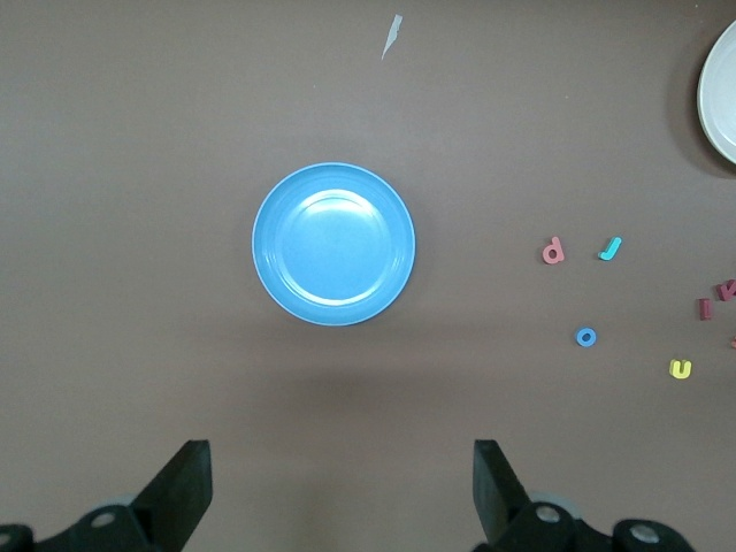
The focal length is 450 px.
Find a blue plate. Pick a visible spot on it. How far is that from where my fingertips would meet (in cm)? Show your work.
Where the fingertips would meet: at (343, 449), depth ≈ 16.4 cm
Blue plate: at (334, 229), depth ≈ 55.3 cm
Ahead = object depth − fingertip depth = 55.3 − 16.4 = 38.9 cm
Right of the fingertips ≈ -3.6 cm
Down from the fingertips ≈ -12.6 cm
Straight-line distance = √(ahead² + right² + down²) = √(38.9² + (-3.6)² + (-12.6)²) = 41.0 cm
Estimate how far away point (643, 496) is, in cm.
60.1
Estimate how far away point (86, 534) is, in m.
0.098
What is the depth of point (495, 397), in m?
0.585
